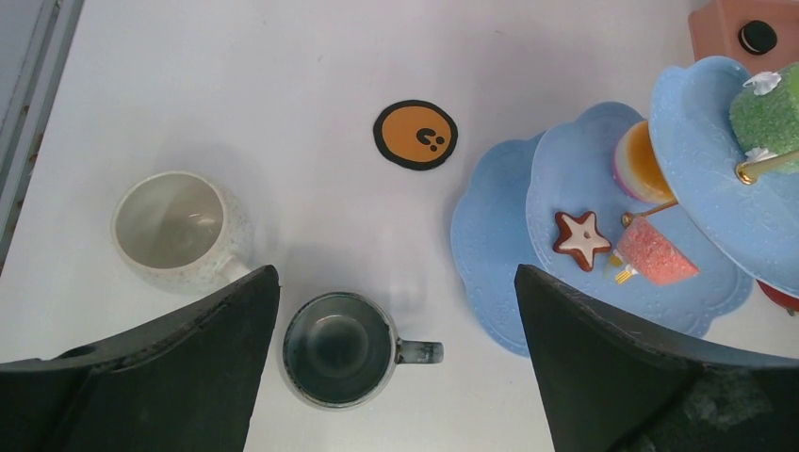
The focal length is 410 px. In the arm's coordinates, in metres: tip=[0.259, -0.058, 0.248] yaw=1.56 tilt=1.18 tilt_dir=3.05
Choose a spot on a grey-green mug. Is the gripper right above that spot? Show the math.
Grey-green mug: at (345, 348)
Where the gripper would land: (358, 314)
Offset right in the picture ~ -0.008 m
Offset up in the picture ~ -0.027 m
Picture right, in the arm's axes = (cos(yaw), sin(yaw)) = (cos(1.56), sin(1.56)) = (0.011, 1.000)
Picture up, in the arm's axes = (-sin(yaw), cos(yaw)) = (-1.000, 0.011)
Move = offset right * picture right + offset up * picture up = -0.008 * (0.011, 1.000) + (-0.027) * (-1.000, 0.011) = (0.027, -0.008) m
New position = tip + move = (0.259, -0.058) + (0.027, -0.008) = (0.286, -0.066) m
Distance to move = sqrt(0.027**2 + (-0.008)**2) = 0.028 m
Lined up (within 0.02 m)? 0.028 >= 0.02, so no
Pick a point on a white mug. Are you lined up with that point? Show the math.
White mug: at (181, 228)
Where the gripper would land: (358, 314)
Offset right in the picture ~ -0.155 m
Offset up in the picture ~ 0.074 m
Picture right, in the arm's axes = (cos(yaw), sin(yaw)) = (cos(1.56), sin(1.56)) = (0.011, 1.000)
Picture up, in the arm's axes = (-sin(yaw), cos(yaw)) = (-1.000, 0.011)
Move = offset right * picture right + offset up * picture up = -0.155 * (0.011, 1.000) + 0.074 * (-1.000, 0.011) = (-0.076, -0.154) m
New position = tip + move = (0.259, -0.058) + (-0.076, -0.154) = (0.183, -0.212) m
Distance to move = sqrt((-0.076)**2 + (-0.154)**2) = 0.172 m
Lined up (within 0.02 m)? 0.172 >= 0.02, so no
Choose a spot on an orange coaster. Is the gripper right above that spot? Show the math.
Orange coaster: at (415, 126)
Where the gripper would land: (358, 314)
Offset right in the picture ~ 0.058 m
Offset up in the picture ~ 0.200 m
Picture right, in the arm's axes = (cos(yaw), sin(yaw)) = (cos(1.56), sin(1.56)) = (0.011, 1.000)
Picture up, in the arm's axes = (-sin(yaw), cos(yaw)) = (-1.000, 0.011)
Move = offset right * picture right + offset up * picture up = 0.058 * (0.011, 1.000) + 0.200 * (-1.000, 0.011) = (-0.199, 0.060) m
New position = tip + move = (0.259, -0.058) + (-0.199, 0.060) = (0.060, 0.002) m
Distance to move = sqrt((-0.199)**2 + 0.060**2) = 0.208 m
Lined up (within 0.02 m)? 0.208 >= 0.02, so no
